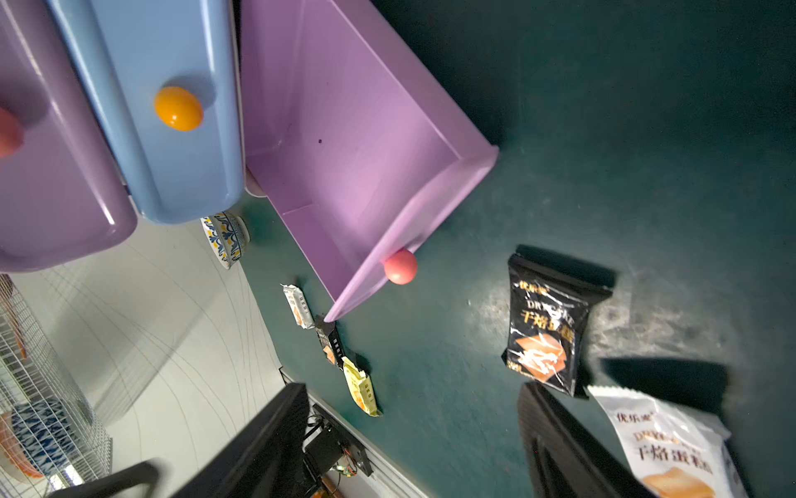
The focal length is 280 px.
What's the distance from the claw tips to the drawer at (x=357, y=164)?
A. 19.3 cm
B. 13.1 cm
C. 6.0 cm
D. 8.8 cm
A.
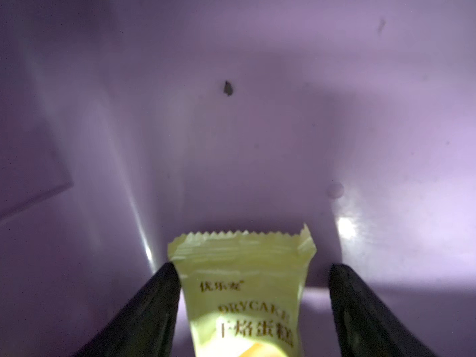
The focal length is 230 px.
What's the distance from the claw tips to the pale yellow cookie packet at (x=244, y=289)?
1.3 cm
